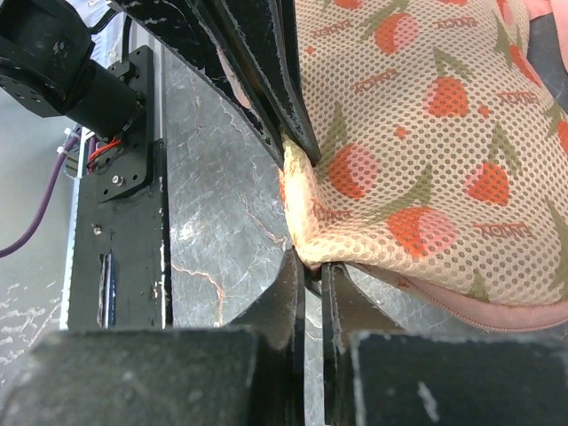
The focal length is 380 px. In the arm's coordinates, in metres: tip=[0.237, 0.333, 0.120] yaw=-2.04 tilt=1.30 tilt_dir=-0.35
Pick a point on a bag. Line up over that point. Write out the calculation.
Bag: pixel (453, 195)
Going straight down, the gripper lands at: (316, 257)
Error right in the image ≈ 0.053 m
Error up in the image ≈ 0.020 m
Image right, in the arm's axes = (cos(yaw), sin(yaw)) = (cos(-2.04), sin(-2.04)) = (-0.452, -0.892)
Image up, in the arm's axes = (-sin(yaw), cos(yaw)) = (0.892, -0.452)
Move = error right × image right + error up × image up = 0.053 × (-0.452, -0.892) + 0.020 × (0.892, -0.452) = (-0.006, -0.056) m
New position = tip + move = (0.237, 0.333) + (-0.006, -0.056) = (0.231, 0.277) m
Distance to move = √((-0.006)² + (-0.056)²) = 0.056 m
Lined up before the move (within 0.02 m)? 0.056 ≥ 0.02, so no
